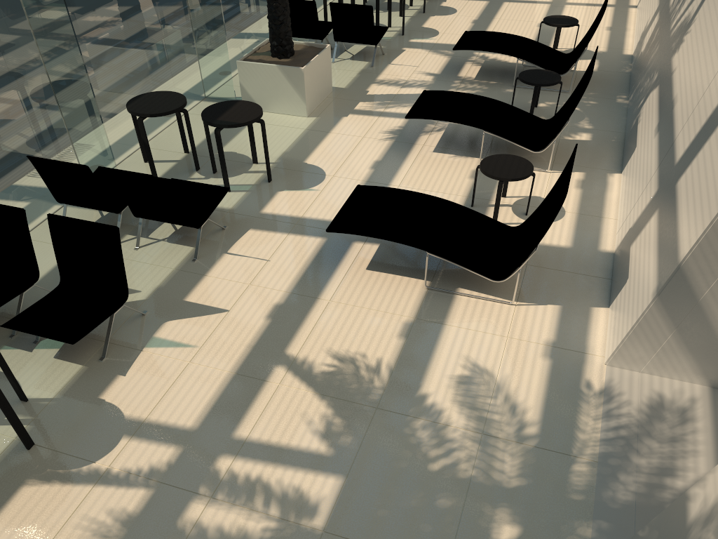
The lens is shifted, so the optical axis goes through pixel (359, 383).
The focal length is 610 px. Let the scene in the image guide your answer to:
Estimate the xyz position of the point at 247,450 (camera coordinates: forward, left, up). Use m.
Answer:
(4.44, 0.81, -0.49)

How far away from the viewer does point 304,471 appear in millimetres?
4306

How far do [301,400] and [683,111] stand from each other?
4.43 meters

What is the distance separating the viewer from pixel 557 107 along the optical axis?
8.30m

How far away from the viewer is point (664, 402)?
4.71 metres

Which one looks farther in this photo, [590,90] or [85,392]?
[590,90]

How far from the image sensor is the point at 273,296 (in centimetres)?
571

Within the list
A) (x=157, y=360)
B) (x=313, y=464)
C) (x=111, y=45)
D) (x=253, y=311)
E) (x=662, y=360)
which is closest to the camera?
(x=313, y=464)

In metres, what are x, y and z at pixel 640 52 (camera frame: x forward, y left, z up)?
(9.43, -4.34, 5.10)

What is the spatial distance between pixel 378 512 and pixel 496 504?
79 centimetres

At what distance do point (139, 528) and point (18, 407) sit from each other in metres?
1.64

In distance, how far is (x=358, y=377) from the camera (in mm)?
4953

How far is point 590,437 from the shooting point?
448 cm

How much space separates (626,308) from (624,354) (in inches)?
16.2

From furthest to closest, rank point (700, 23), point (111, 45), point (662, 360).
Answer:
1. point (111, 45)
2. point (700, 23)
3. point (662, 360)

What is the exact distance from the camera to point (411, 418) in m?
4.64

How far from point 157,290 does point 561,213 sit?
4336 mm

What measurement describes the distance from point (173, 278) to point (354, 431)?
2.62m

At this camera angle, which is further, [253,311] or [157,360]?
[253,311]

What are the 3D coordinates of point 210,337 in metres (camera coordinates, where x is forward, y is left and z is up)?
(5.32, 1.30, 0.40)

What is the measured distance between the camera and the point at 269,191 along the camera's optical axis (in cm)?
709

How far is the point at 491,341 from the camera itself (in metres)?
5.23

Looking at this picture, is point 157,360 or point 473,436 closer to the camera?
point 473,436
